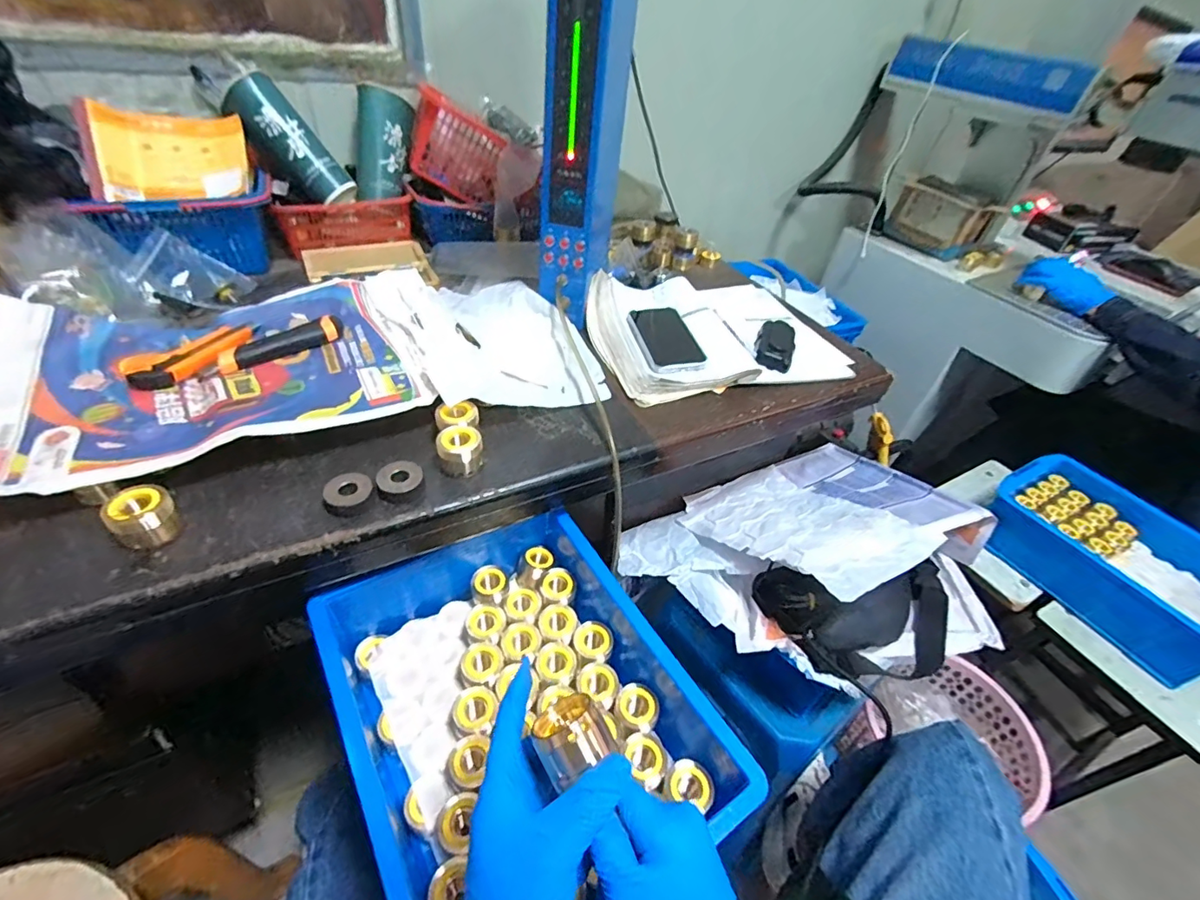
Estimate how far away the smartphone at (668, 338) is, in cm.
70.3
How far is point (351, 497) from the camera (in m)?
0.445
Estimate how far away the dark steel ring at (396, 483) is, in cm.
46.9
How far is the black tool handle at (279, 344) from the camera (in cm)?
56.2
